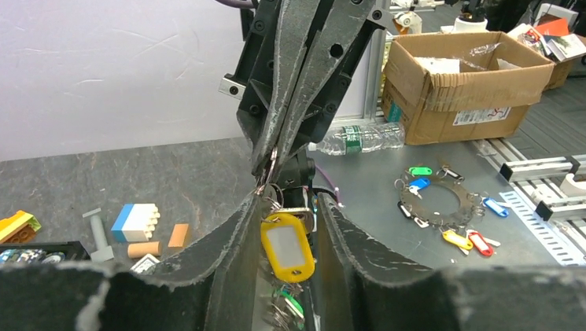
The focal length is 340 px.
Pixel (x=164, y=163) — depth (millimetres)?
roughly 775 millimeters
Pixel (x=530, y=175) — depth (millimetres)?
roughly 696 millimeters
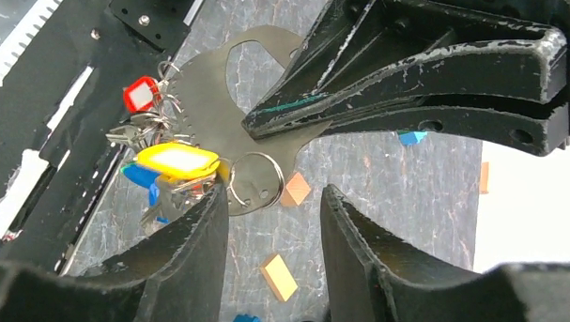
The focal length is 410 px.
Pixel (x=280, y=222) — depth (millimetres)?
roughly 503 millimeters
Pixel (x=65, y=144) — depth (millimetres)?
roughly 353 millimeters
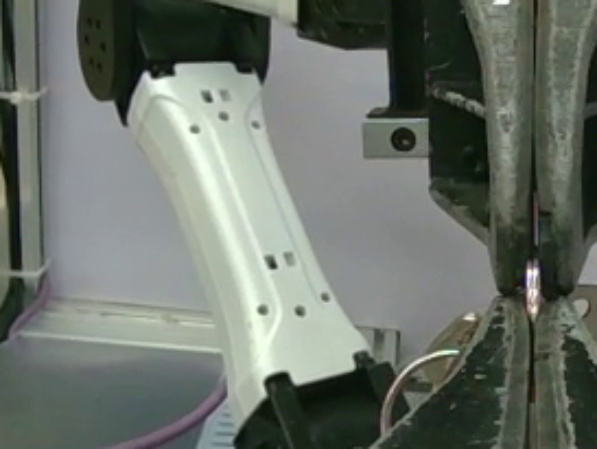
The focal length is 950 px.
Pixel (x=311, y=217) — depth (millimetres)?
roughly 783 millimeters
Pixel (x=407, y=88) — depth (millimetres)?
roughly 227 millimeters
